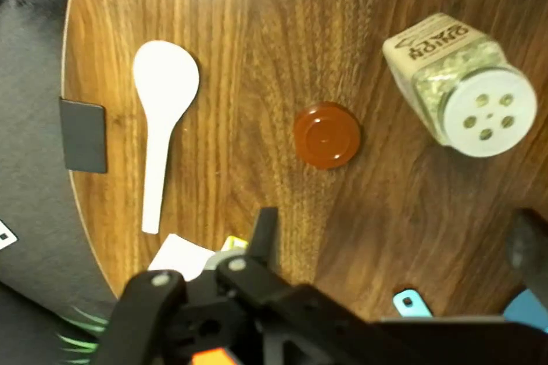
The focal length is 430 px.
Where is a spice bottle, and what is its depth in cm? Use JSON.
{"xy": [431, 63], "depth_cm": 20.1}
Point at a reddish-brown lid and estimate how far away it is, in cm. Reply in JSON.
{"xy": [327, 136], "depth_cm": 28.1}
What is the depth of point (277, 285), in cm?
10.3
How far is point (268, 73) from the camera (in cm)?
27.1
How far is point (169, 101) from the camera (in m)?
0.268
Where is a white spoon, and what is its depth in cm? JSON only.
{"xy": [164, 95], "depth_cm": 26.6}
